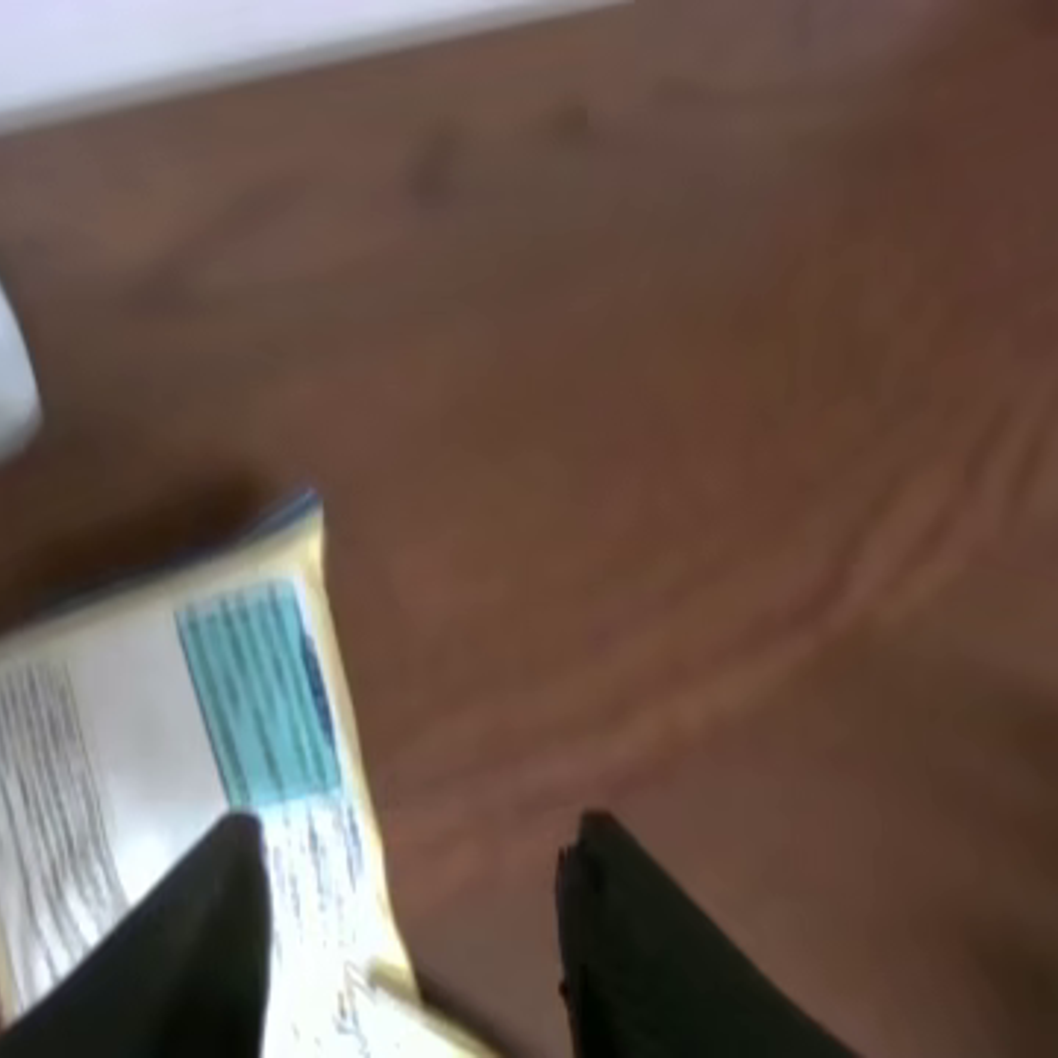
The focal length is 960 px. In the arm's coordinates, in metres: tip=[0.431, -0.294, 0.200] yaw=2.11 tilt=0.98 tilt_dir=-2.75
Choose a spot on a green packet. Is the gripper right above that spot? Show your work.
Green packet: pixel (148, 715)
Going straight down, the gripper lands at: (238, 988)
Offset right in the image ≈ -0.033 m
Offset up in the image ≈ 0.062 m
Image right, in the arm's axes = (cos(yaw), sin(yaw)) = (cos(2.11), sin(2.11)) = (-0.513, 0.858)
Image up, in the arm's axes = (-sin(yaw), cos(yaw)) = (-0.858, -0.513)
Move = offset right × image right + offset up × image up = -0.033 × (-0.513, 0.858) + 0.062 × (-0.858, -0.513) = (-0.036, -0.060) m
New position = tip + move = (0.431, -0.294) + (-0.036, -0.060) = (0.395, -0.354) m
Length of the move = √((-0.036)² + (-0.060)²) = 0.070 m
Lined up (within 0.02 m)? 0.070 ≥ 0.02, so no
